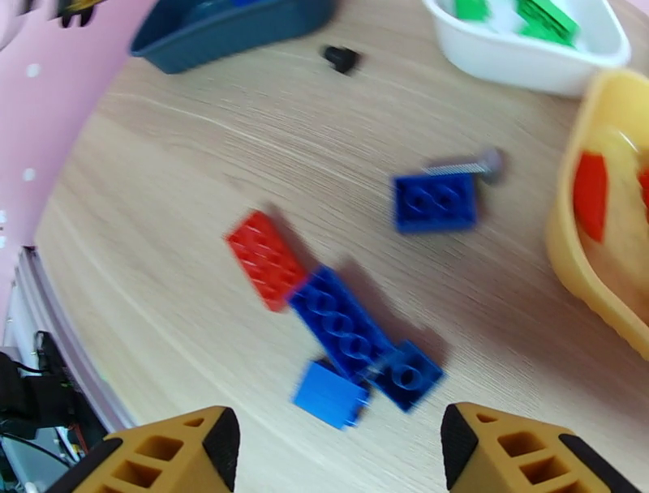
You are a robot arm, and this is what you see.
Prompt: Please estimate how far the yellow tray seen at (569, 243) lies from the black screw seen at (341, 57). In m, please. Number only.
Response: 0.209

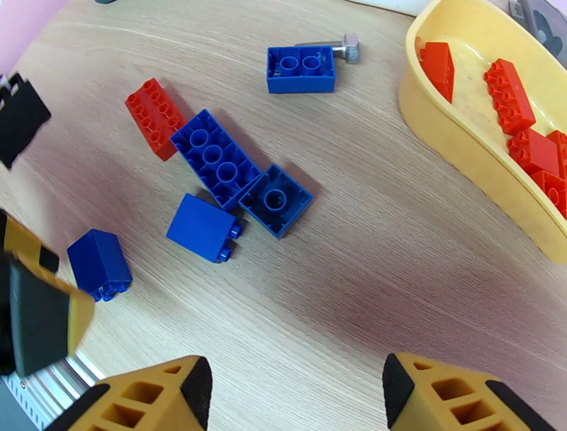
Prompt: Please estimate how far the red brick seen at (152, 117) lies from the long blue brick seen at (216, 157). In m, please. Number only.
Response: 0.064

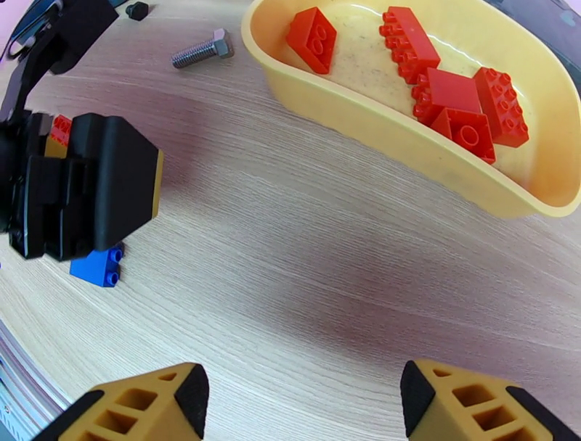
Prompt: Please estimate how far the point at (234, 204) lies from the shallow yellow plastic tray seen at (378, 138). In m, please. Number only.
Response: 0.097

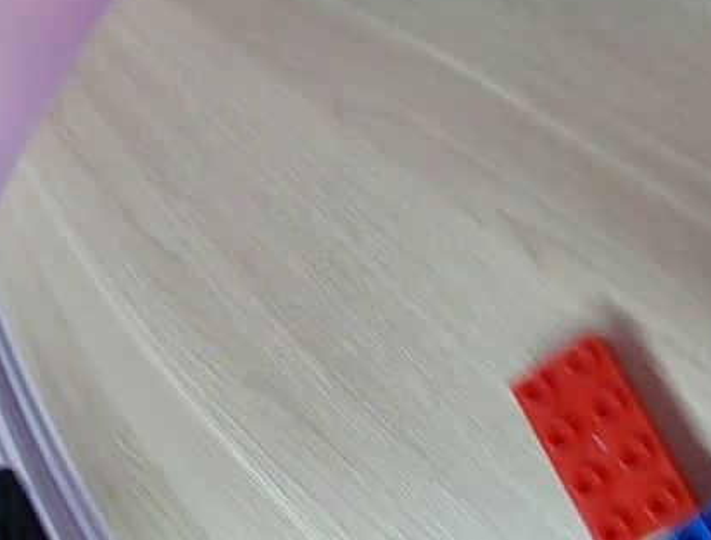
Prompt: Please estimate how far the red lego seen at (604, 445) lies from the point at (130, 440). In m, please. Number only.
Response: 0.234

